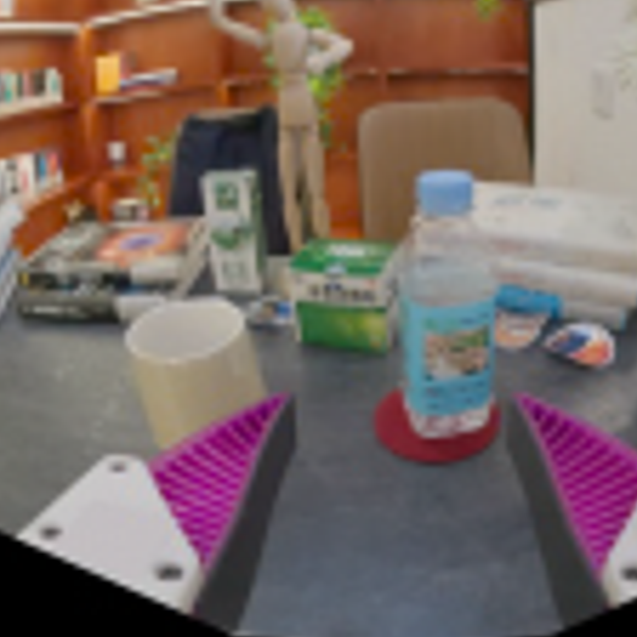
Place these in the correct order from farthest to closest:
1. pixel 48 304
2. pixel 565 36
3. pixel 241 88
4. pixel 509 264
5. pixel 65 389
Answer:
pixel 241 88 > pixel 565 36 > pixel 48 304 > pixel 509 264 > pixel 65 389

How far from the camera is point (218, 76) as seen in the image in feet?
7.43

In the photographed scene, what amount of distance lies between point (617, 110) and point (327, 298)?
0.72m

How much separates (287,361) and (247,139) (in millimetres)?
831

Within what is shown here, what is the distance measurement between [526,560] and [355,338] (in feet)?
0.81

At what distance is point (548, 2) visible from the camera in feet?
3.25

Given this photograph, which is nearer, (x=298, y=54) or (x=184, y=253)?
(x=298, y=54)

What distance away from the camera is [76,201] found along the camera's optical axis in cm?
263.2

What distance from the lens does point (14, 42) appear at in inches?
73.35

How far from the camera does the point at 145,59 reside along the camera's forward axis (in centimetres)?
238.2

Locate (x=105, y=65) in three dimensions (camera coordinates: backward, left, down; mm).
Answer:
(-2323, 1249, -1305)

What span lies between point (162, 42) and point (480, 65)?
173.5 cm

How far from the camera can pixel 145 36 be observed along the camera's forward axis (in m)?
2.32

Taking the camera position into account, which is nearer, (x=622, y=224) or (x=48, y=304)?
(x=622, y=224)

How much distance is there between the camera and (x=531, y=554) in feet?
0.76

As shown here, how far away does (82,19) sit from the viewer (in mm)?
2133

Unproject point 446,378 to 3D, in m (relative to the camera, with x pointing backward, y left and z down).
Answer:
(-0.281, -0.072, 0.036)

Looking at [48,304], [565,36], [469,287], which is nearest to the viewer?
[469,287]

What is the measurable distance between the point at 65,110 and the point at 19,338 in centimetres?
253.4

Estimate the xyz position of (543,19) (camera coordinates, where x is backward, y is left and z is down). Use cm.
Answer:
(-105.8, -59.6, -78.7)

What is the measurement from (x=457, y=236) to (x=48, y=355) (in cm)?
42.4

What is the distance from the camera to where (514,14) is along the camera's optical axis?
2.04 meters
